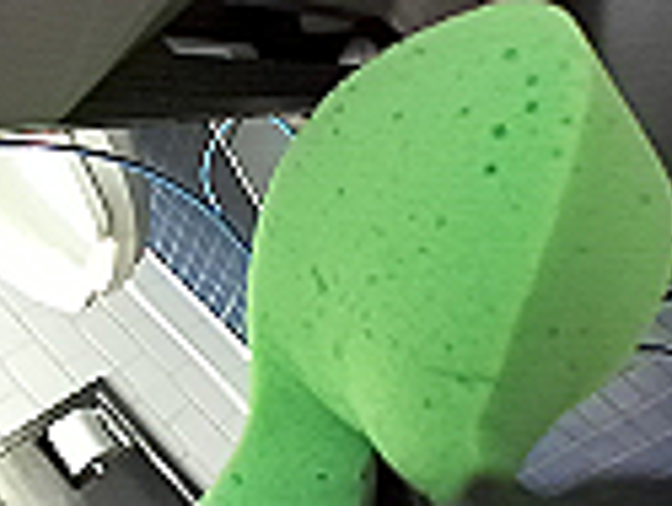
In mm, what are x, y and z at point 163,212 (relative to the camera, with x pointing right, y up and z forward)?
(-397, 93, 1084)

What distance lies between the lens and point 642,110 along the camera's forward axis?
33.2 centimetres

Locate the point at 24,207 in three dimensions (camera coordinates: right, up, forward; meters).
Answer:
(-0.485, 0.071, 0.727)

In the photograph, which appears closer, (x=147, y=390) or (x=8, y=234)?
(x=8, y=234)

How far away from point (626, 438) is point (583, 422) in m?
0.062

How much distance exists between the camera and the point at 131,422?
0.967m

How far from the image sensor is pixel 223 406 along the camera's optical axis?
1.053m

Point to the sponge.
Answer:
(465,255)

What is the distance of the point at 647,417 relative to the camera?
0.691 meters

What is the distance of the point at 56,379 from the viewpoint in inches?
38.17

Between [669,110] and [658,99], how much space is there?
0.034ft

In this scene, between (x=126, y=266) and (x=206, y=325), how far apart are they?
0.540 meters

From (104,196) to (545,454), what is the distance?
2.627ft

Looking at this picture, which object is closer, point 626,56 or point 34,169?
point 626,56

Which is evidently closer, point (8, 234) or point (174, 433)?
point (8, 234)

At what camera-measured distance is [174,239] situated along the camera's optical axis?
112.2cm

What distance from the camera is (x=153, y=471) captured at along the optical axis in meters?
0.922

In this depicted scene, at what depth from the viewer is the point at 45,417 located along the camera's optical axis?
2.972 feet
